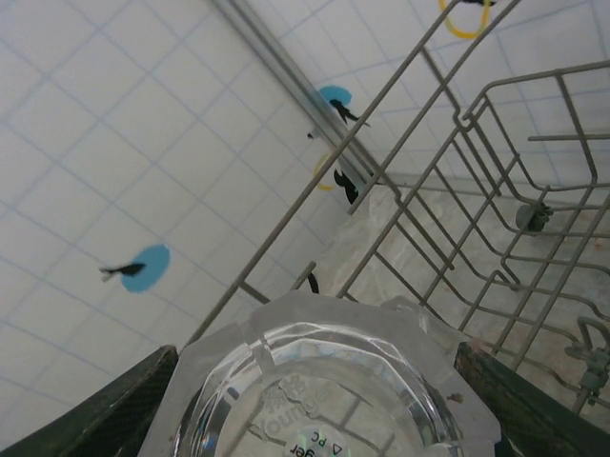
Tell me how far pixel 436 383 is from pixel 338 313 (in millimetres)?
23

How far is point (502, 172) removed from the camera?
0.35 metres

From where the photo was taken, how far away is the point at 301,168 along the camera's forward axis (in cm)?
66.0

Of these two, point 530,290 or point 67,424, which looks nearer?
point 67,424

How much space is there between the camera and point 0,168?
1.498 ft

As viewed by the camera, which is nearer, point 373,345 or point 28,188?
point 373,345

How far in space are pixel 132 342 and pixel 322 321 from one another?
0.58 m

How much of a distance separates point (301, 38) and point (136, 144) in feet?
0.91

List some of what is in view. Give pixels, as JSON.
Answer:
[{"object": "clear cup", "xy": [329, 386]}]

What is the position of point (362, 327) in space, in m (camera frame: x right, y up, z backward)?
(0.011, -0.020, -0.078)

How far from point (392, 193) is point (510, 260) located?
254 millimetres

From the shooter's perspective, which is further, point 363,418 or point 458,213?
point 458,213

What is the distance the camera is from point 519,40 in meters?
0.33

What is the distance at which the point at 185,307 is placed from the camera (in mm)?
601

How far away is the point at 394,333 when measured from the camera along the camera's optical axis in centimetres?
7.6

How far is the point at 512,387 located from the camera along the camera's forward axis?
6.6 cm

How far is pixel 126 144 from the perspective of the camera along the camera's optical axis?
52.0 cm

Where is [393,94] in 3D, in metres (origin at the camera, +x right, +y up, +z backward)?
(0.113, 0.180, -0.498)
